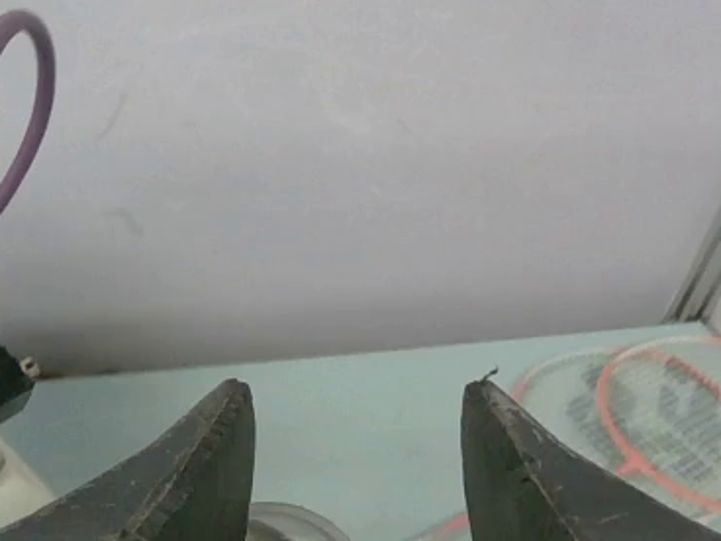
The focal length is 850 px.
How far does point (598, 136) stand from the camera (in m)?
0.762

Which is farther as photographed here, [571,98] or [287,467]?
[571,98]

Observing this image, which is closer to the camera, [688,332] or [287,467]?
[287,467]

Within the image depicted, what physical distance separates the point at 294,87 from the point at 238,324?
9.29 inches

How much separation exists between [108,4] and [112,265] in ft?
0.714

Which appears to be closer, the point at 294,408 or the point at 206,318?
the point at 294,408

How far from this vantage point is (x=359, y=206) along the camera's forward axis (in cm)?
73.2

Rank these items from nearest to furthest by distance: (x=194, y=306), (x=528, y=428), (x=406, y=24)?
(x=528, y=428), (x=406, y=24), (x=194, y=306)

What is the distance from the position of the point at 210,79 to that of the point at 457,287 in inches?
12.95

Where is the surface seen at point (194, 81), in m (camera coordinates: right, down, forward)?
(-0.120, -0.137, 0.618)

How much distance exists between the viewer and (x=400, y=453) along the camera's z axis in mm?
684

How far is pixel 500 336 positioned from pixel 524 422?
78.0 cm

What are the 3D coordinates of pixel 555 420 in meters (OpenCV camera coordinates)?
(0.171, 0.132, 0.740)

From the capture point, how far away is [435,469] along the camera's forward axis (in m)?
0.676

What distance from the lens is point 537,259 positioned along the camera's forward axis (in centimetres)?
83.7

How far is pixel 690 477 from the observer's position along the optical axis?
708 millimetres

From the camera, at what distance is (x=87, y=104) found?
605 mm

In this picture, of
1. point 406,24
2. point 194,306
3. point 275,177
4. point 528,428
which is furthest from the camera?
point 194,306

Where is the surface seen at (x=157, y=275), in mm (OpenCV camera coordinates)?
(-172, 5, 714)

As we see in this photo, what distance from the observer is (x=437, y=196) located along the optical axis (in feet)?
2.463

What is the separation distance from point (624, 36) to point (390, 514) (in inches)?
16.94

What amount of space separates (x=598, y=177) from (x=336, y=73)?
287mm

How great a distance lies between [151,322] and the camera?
74.2cm
